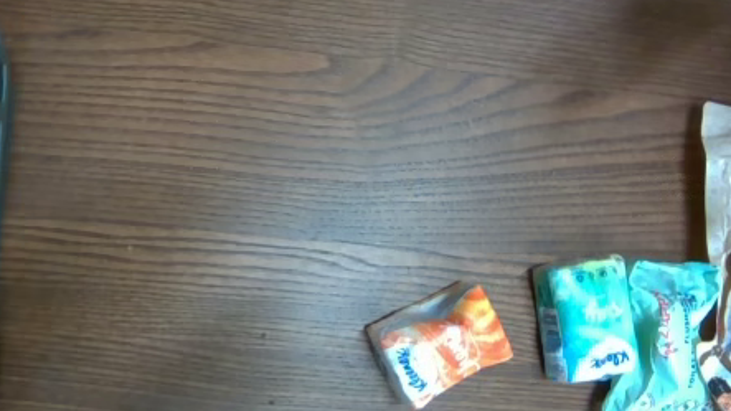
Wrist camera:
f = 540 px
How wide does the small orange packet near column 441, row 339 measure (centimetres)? 5.4 centimetres.
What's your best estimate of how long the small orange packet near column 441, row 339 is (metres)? 0.077 metres.
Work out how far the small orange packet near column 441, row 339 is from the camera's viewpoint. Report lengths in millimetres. 317 millimetres.
